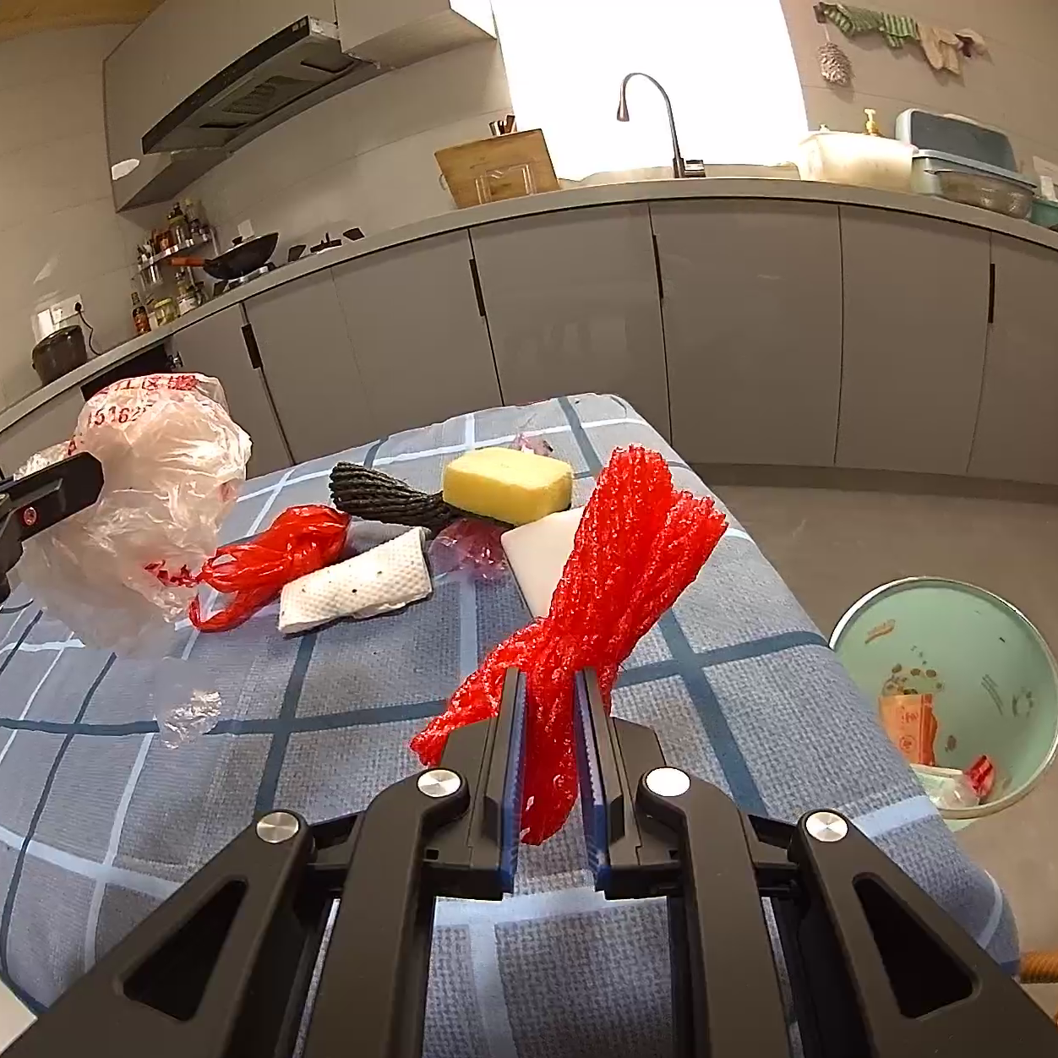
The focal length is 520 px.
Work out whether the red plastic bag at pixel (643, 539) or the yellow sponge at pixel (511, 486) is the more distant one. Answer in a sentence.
As for the red plastic bag at pixel (643, 539) and the yellow sponge at pixel (511, 486), the farther away is the yellow sponge.

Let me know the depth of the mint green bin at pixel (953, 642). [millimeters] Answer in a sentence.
Relative to the camera, the mint green bin at pixel (953, 642) sits at a depth of 373 mm.

